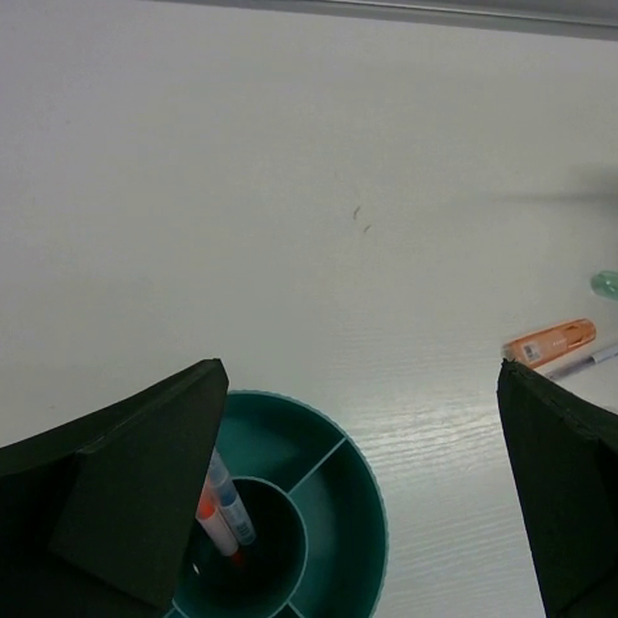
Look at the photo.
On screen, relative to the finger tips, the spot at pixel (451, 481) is lower.
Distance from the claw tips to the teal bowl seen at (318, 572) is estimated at 190 mm.
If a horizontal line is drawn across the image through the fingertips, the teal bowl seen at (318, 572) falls below it.
